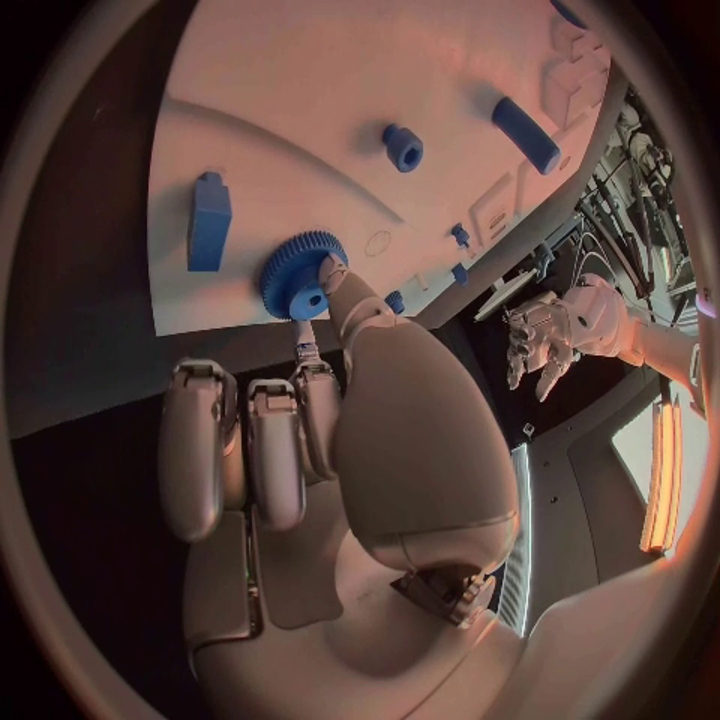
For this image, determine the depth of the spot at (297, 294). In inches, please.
4.4
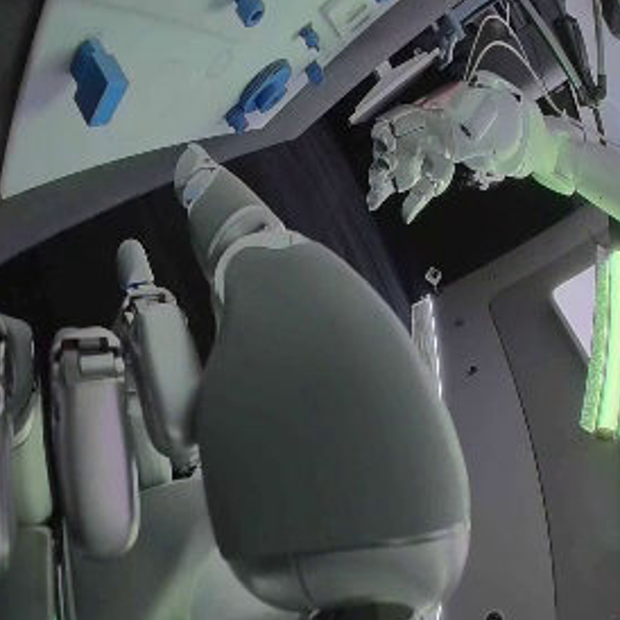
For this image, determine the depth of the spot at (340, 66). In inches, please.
17.6
